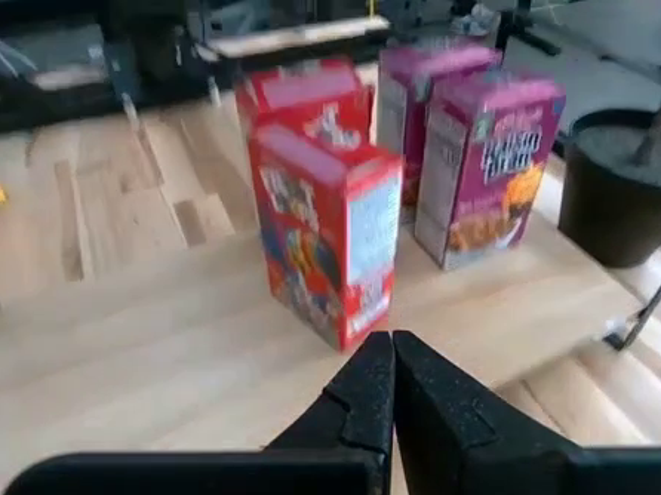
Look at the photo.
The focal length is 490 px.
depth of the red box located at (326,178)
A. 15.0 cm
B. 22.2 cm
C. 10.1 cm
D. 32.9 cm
B. 22.2 cm
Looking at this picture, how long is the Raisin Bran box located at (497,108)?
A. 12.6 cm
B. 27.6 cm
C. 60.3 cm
A. 12.6 cm
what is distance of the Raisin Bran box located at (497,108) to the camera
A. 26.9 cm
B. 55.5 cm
A. 26.9 cm
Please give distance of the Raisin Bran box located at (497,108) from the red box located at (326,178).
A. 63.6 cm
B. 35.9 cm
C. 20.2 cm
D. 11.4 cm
D. 11.4 cm
